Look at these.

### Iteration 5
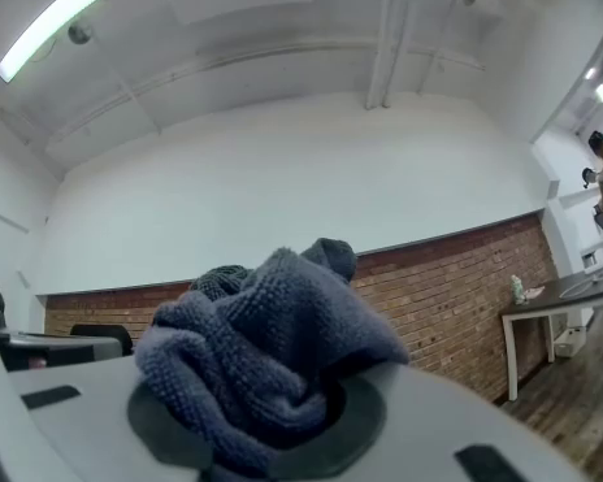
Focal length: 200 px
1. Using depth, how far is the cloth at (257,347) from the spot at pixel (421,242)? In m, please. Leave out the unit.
1.48
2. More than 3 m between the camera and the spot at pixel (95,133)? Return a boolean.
False
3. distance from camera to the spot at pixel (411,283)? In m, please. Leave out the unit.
1.29

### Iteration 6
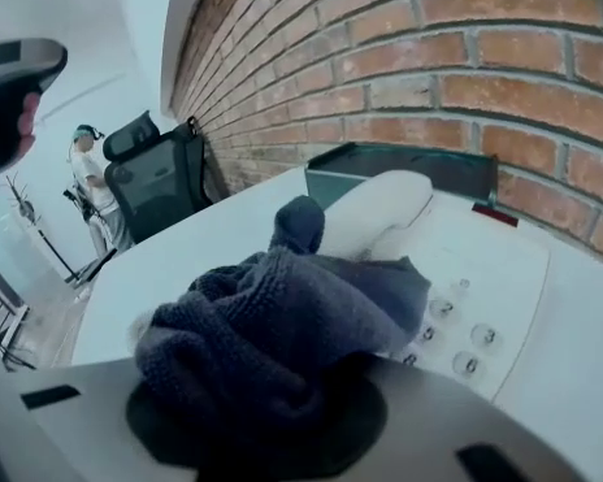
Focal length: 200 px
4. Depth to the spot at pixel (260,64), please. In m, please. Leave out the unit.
0.43
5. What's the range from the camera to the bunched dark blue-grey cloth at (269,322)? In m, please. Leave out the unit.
0.07
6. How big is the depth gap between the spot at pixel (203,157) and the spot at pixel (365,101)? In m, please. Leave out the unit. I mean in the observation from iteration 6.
0.87

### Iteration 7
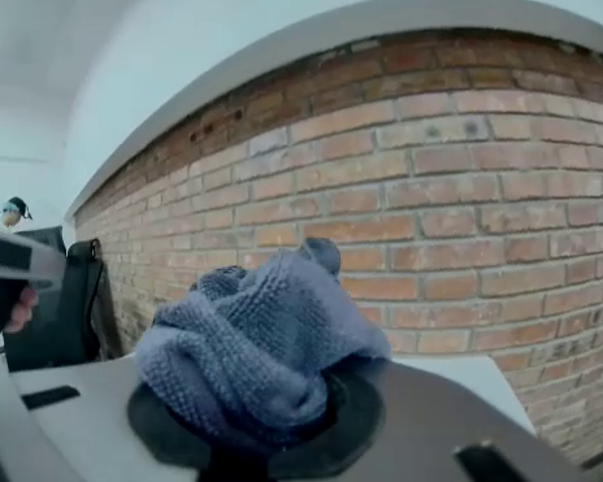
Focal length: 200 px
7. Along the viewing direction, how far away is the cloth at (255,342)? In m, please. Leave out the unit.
0.07
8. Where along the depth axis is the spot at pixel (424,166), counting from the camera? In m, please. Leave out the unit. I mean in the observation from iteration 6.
0.23
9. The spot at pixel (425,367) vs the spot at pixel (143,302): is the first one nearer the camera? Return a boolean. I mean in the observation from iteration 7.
True
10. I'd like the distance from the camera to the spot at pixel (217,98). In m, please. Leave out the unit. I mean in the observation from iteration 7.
0.50
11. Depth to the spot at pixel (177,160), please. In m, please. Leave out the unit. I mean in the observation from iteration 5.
1.44
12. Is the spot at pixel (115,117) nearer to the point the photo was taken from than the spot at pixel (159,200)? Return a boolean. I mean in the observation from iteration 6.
False
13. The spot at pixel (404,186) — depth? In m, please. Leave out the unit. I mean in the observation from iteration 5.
1.40
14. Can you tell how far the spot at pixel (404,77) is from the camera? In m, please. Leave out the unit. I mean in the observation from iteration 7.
0.34
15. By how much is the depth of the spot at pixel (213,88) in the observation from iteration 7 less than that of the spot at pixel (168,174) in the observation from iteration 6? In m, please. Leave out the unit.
0.35
